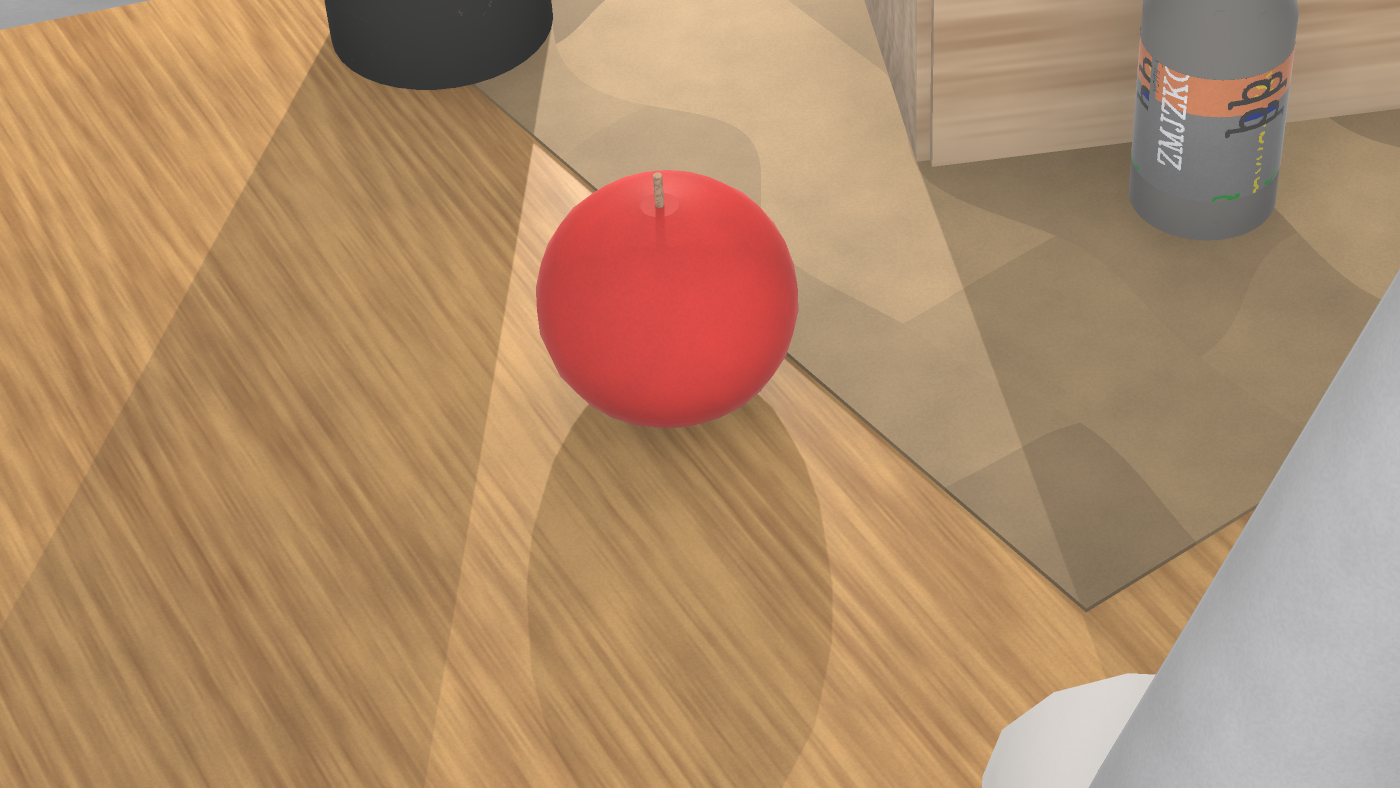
<question>Distance of point x=1102, y=751 from the lens?</question>
<answer>approximately 50.1 cm</answer>
<question>what is distance of point x=1157, y=201 to the camera</question>
<answer>approximately 79.7 cm</answer>
<question>How much distance separates the camera from point x=435, y=322?</question>
<answer>approximately 79.1 cm</answer>
<question>Compute the depth of point x=147, y=530 in camera coordinates.</question>
<answer>approximately 73.2 cm</answer>
<question>What's the z-distance of point x=760, y=196 from the camera?</question>
<answer>approximately 82.5 cm</answer>
<question>I want to know how far point x=1084, y=426 is from the camera.</question>
<answer>approximately 74.2 cm</answer>
<question>At what distance from the camera does point x=546, y=401 appear?</question>
<answer>approximately 76.3 cm</answer>
<question>Length of the straight line joining point x=1157, y=201 and point x=435, y=322?</question>
<answer>approximately 22.0 cm</answer>
